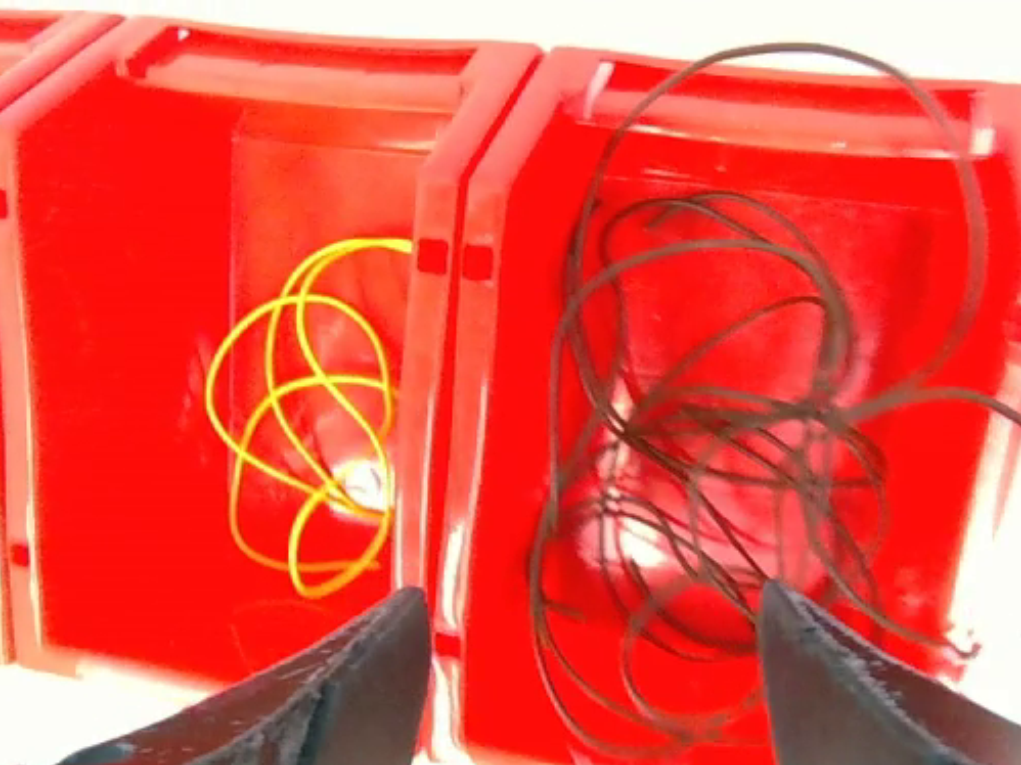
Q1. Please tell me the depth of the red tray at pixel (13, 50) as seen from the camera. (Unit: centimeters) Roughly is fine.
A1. 22

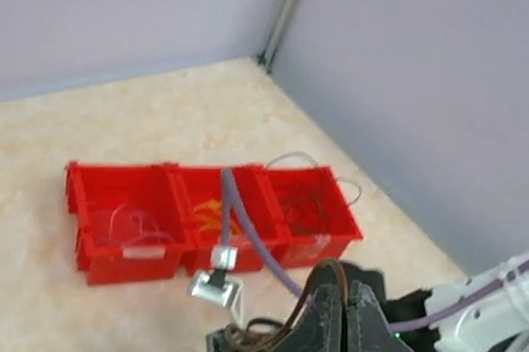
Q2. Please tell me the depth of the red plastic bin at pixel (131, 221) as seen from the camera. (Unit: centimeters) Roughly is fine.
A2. 74

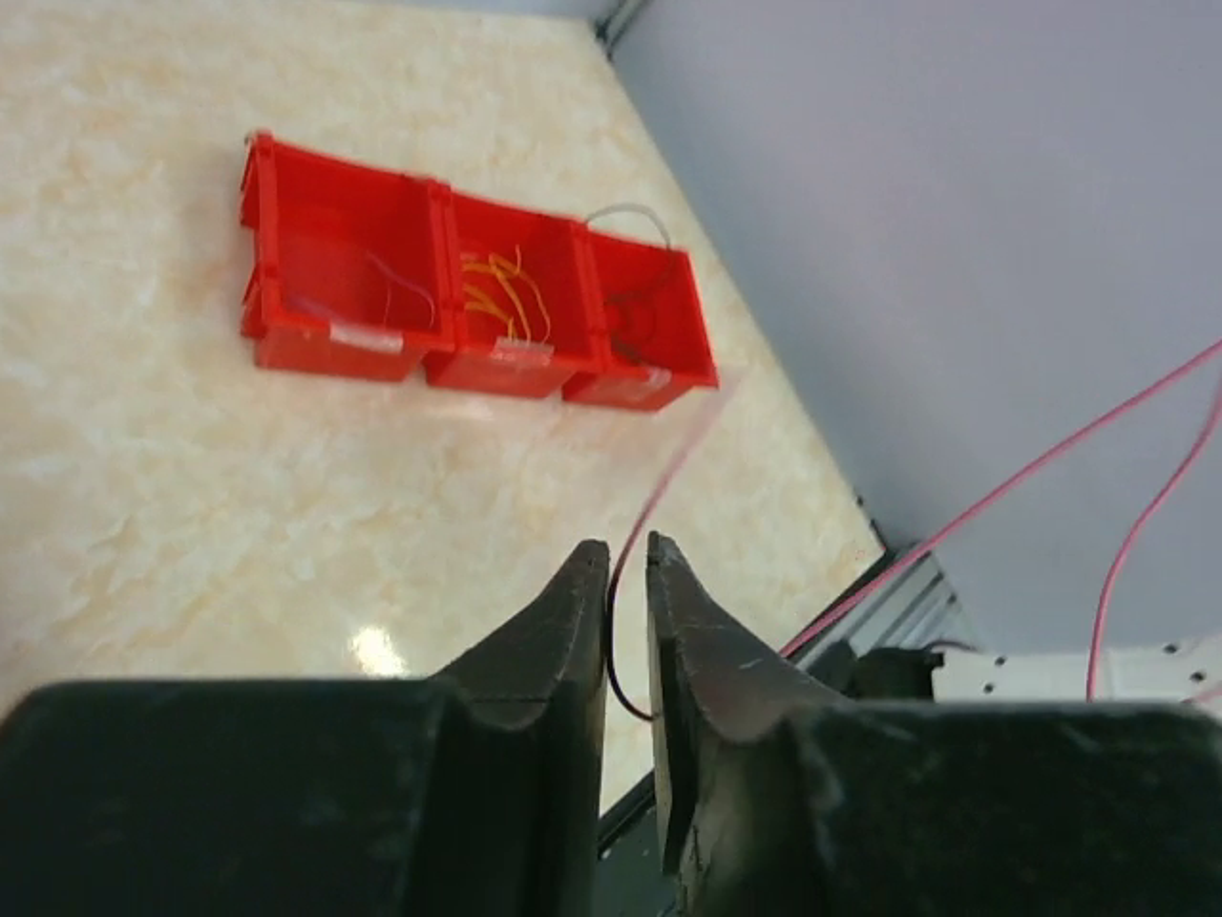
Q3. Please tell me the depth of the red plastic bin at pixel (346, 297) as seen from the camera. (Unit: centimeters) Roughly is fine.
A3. 55

